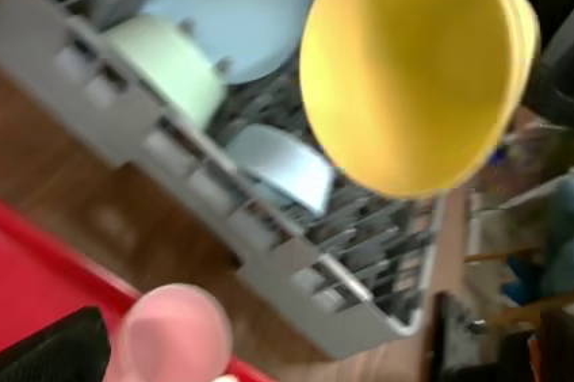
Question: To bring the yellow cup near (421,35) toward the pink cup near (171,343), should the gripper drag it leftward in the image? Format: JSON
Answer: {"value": "yes"}

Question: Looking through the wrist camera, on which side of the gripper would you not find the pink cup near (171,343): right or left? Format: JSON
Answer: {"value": "right"}

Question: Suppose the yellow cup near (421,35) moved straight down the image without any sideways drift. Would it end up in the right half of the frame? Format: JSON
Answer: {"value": "yes"}

